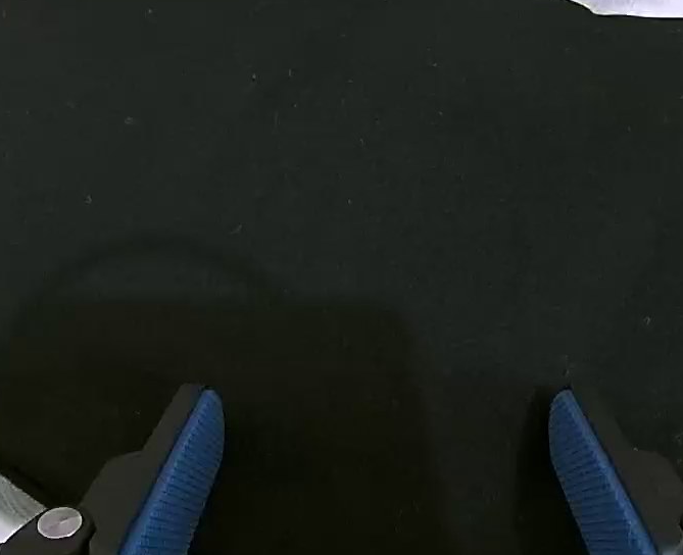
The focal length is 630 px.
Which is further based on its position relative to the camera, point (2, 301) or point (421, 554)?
point (2, 301)

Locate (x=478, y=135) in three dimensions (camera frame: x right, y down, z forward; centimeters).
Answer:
(3.3, -3.4, 14.5)

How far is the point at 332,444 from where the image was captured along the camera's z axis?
11.5 cm

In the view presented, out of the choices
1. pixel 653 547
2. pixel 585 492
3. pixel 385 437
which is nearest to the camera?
pixel 653 547

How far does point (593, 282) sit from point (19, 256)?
0.444 ft

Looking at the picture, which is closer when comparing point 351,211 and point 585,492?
point 585,492

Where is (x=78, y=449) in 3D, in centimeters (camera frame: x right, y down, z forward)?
(-5.5, 3.6, 11.9)

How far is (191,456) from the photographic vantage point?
9.6 cm

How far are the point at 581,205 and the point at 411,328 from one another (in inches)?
1.88

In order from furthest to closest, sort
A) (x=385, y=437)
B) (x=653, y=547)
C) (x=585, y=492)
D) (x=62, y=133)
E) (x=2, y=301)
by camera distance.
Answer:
1. (x=62, y=133)
2. (x=2, y=301)
3. (x=385, y=437)
4. (x=585, y=492)
5. (x=653, y=547)

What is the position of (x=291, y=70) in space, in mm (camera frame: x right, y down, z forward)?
(-14, -56, 163)

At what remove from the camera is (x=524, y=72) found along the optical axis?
15.5 cm

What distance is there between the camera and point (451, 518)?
10.5 cm

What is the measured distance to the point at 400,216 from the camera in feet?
0.45

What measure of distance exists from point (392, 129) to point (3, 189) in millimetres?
107

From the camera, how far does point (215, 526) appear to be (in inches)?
4.32

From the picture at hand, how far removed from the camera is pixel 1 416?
0.409ft

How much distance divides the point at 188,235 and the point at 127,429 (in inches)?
1.82

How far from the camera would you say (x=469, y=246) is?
5.16 inches

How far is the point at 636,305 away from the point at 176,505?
3.73 inches

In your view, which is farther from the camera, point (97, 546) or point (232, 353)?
point (232, 353)

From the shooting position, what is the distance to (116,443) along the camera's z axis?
119 mm

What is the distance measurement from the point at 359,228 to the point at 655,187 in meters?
0.07
